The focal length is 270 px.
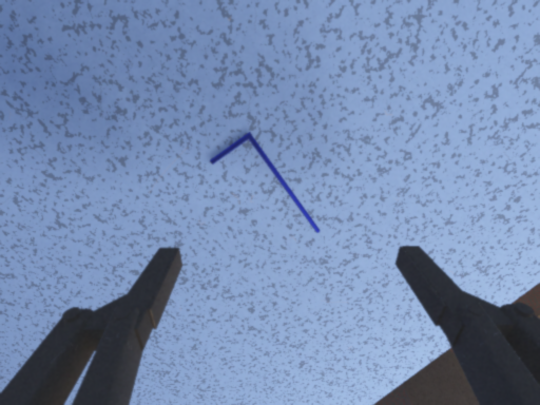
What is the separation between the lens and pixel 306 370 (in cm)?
24.4

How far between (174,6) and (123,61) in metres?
0.035

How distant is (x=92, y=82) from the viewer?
13.3cm

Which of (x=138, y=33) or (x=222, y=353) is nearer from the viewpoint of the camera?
(x=138, y=33)

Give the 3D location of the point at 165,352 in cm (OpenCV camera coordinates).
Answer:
(-9.0, 12.9, 23.0)

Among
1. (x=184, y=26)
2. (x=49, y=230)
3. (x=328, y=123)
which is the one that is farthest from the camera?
(x=49, y=230)

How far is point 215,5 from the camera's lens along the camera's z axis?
0.392 ft

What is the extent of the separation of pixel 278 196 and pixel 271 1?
0.096 meters

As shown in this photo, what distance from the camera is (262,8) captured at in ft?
0.394

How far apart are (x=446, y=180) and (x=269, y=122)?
0.111 metres

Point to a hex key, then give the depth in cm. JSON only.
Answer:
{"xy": [271, 168], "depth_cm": 15.2}

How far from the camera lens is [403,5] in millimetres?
120

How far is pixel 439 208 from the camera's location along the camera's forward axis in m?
0.168

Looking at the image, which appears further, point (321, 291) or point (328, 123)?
point (321, 291)

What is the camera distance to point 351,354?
235 millimetres

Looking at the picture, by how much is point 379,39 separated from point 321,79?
3.1 cm

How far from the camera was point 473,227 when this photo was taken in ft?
0.575

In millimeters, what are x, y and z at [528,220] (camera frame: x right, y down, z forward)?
(167, 12, 174)
